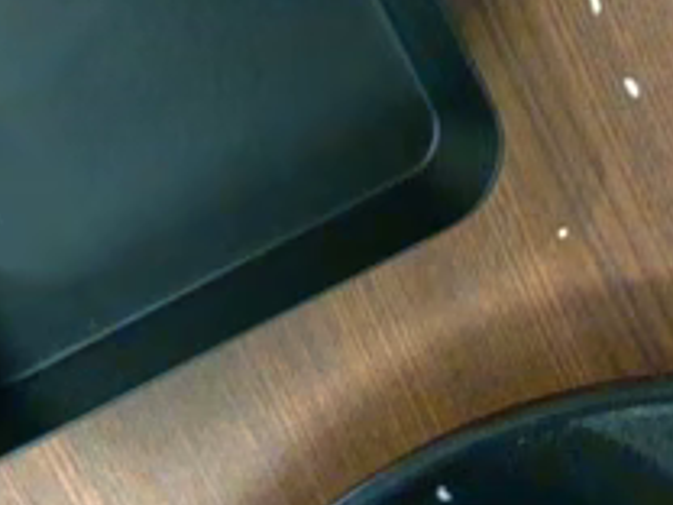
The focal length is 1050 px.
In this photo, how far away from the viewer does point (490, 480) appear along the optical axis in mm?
345

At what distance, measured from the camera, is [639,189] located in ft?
1.094

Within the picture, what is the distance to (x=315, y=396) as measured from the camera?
338 mm

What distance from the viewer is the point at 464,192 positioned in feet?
1.015

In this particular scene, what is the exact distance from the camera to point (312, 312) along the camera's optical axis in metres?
0.332

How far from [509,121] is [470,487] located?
0.116 meters

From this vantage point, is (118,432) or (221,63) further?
(118,432)

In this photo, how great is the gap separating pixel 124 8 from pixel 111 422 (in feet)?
0.423

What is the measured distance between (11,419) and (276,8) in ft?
0.478

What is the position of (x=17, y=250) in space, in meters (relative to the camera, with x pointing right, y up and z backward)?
(-0.098, 0.001, -0.319)

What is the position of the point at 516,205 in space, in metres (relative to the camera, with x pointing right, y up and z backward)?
(0.055, 0.015, -0.331)

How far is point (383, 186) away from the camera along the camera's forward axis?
1.066 ft

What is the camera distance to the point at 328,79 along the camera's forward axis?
0.316 metres

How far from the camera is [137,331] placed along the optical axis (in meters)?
0.323

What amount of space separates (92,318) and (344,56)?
0.367 feet

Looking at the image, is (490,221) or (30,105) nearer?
(30,105)

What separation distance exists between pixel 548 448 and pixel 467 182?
0.092 m

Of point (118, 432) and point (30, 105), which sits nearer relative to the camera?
point (30, 105)

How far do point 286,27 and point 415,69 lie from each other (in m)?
0.041

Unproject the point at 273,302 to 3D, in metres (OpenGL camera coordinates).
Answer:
(-0.019, -0.014, -0.314)

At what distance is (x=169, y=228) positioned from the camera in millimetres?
321
